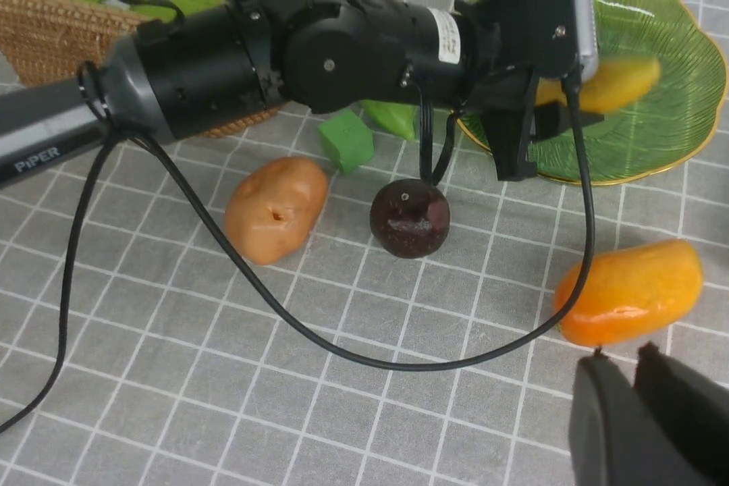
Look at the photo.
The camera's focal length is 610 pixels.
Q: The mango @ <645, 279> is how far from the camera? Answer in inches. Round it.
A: It's 17 in away.
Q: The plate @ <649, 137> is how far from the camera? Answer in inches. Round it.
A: It's 21 in away.
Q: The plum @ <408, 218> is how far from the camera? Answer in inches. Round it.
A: It's 18 in away.
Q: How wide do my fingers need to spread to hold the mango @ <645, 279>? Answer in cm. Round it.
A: Maybe 6 cm.
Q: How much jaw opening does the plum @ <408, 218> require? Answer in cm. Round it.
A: Roughly 6 cm.
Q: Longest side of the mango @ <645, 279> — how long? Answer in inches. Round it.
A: I make the mango @ <645, 279> about 4 in.
